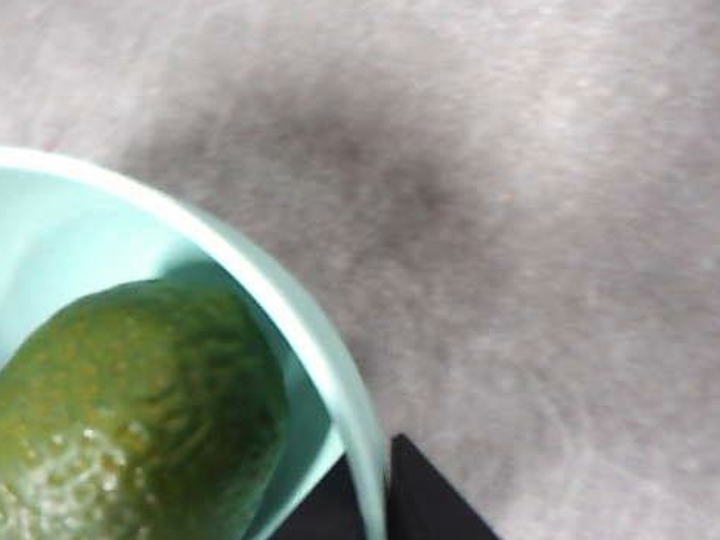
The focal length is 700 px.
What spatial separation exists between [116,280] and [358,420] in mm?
74

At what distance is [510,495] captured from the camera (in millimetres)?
147

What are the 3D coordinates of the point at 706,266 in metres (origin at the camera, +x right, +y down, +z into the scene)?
(0.067, -0.001, 0.135)

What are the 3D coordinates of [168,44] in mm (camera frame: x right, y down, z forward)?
(-44, -52, 163)

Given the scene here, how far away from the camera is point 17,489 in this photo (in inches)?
4.10

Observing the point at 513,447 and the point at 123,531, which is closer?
the point at 123,531

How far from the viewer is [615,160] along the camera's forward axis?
13.8 centimetres

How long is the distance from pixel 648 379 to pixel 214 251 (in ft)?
0.304

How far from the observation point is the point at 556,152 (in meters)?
0.141

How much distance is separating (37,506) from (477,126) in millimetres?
105

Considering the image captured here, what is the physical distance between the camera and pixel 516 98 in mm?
143

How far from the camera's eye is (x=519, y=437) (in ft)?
0.478

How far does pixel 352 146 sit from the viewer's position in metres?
0.153

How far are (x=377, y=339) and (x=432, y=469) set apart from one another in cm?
5.1

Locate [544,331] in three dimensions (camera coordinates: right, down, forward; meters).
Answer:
(0.038, 0.013, 0.143)

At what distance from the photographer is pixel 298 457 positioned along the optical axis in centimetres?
14.6

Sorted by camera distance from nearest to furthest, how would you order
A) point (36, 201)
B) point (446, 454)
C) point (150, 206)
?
point (150, 206), point (36, 201), point (446, 454)

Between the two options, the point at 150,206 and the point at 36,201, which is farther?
the point at 36,201

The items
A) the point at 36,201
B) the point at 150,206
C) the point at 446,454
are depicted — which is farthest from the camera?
the point at 446,454

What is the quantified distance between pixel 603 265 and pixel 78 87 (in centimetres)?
12.7

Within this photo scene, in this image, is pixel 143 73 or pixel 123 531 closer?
pixel 123 531

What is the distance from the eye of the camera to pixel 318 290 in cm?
15.6
